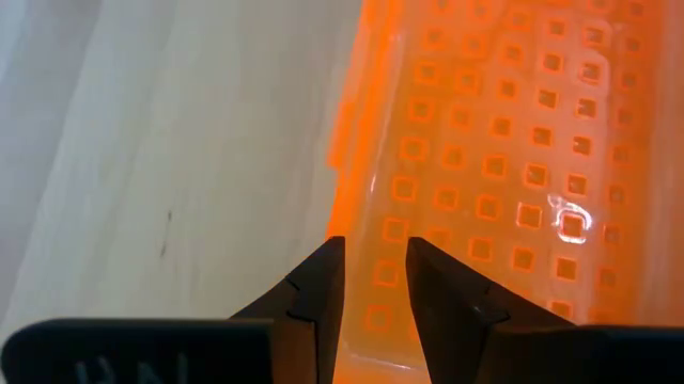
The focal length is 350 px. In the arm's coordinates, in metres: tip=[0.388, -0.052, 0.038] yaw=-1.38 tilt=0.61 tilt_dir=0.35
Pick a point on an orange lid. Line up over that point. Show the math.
Orange lid: at (502, 160)
Where the gripper would land: (379, 263)
Gap right in the picture ≈ 0.054 m
Gap up in the picture ≈ 0.043 m
Picture right, in the arm's axes = (cos(yaw), sin(yaw)) = (cos(-1.38), sin(-1.38)) = (0.190, -0.982)
Picture up, in the arm's axes = (-sin(yaw), cos(yaw)) = (0.982, 0.190)
Move = gap right * picture right + gap up * picture up = 0.054 * (0.190, -0.982) + 0.043 * (0.982, 0.190) = (0.052, -0.045) m
Goal = tip + move = (0.388, -0.052) + (0.052, -0.045) = (0.440, -0.097) m
Length of the move = sqrt(0.052^2 + (-0.045)^2) = 0.069 m
Lined up already (within 0.02 m)? 0.069 >= 0.02, so no
